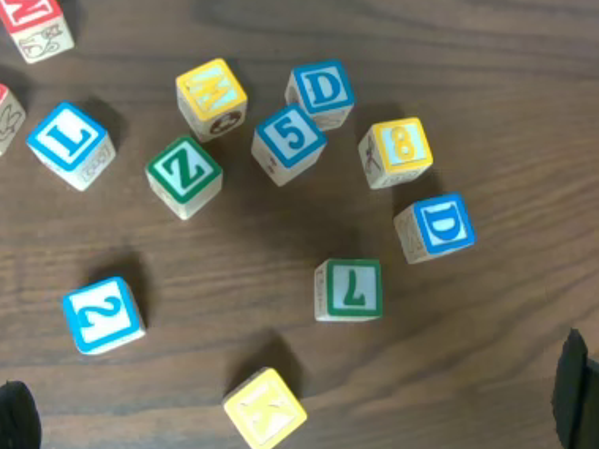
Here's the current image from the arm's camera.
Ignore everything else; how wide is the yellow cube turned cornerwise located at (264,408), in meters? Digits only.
0.030

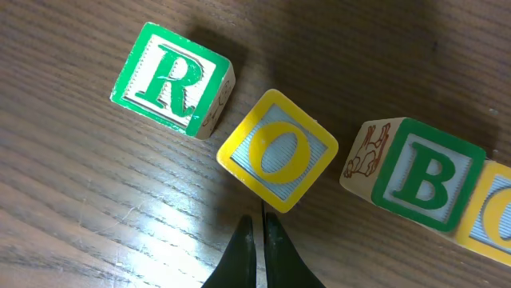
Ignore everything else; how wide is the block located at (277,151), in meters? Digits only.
0.030

